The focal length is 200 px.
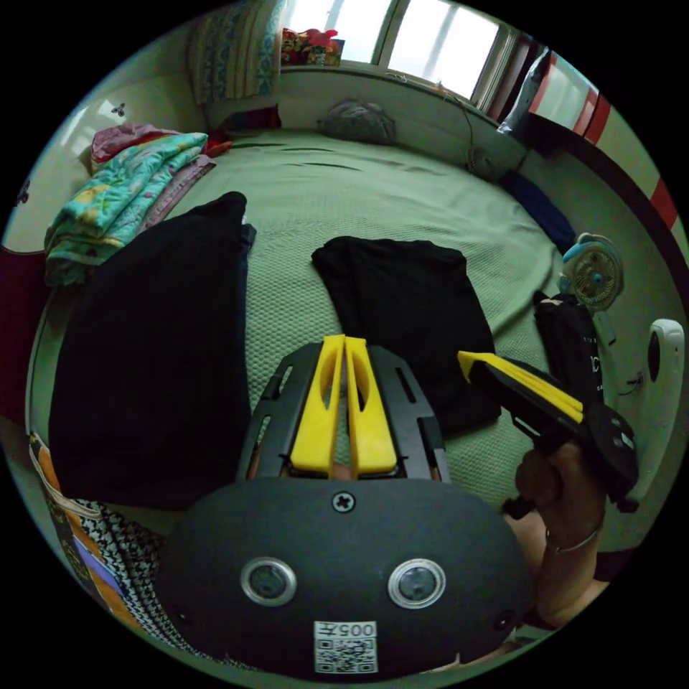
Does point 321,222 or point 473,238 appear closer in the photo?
point 321,222

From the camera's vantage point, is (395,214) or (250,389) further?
(395,214)

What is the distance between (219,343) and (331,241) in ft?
0.927

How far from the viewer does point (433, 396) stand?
1.028ft

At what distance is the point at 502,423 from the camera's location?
310 mm

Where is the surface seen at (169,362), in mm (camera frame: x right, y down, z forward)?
(-214, 15, 187)

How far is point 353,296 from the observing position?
12.95 inches

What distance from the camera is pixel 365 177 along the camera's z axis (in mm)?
583

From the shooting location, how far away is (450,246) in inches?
18.41

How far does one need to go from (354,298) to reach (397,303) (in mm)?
78

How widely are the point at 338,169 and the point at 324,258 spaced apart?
1.912 ft

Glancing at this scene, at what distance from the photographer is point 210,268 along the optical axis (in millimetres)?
230

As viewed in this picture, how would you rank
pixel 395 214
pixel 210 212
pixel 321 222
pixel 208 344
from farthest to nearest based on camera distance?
pixel 395 214, pixel 321 222, pixel 210 212, pixel 208 344

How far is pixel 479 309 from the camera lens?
367 millimetres

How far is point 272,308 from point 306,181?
51.9 centimetres

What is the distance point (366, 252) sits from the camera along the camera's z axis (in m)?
0.362

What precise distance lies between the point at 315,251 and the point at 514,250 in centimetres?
76.4

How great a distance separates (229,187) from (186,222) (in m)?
0.407

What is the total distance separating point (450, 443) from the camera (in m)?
0.287

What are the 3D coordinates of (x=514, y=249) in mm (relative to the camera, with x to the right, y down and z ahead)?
(650, -394, 564)

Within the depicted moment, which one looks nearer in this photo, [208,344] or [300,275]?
[208,344]

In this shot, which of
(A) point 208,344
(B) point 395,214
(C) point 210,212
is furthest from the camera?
(B) point 395,214

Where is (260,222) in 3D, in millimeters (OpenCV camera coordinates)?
(-206, -306, 398)
